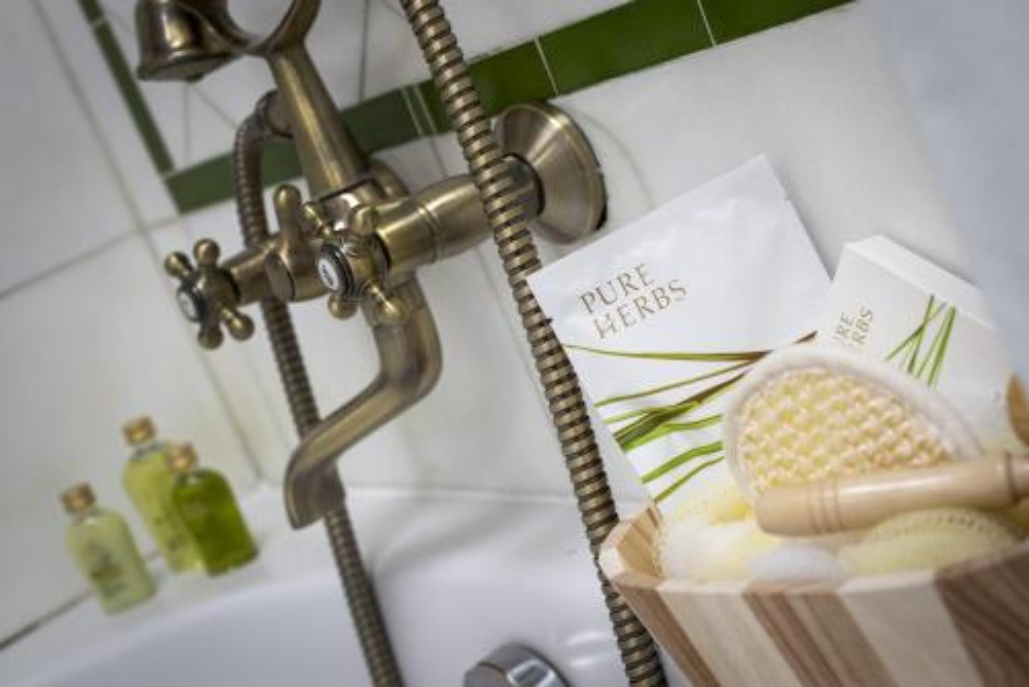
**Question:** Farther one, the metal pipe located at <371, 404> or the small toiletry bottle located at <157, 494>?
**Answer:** the small toiletry bottle

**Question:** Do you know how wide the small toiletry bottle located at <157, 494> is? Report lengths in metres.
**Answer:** 0.027m

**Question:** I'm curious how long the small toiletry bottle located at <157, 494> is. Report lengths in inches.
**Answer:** 3.7in

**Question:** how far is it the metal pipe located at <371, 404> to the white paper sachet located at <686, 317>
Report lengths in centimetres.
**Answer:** 19.8cm

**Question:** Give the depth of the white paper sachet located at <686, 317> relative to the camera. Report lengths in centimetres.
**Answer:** 76.8cm

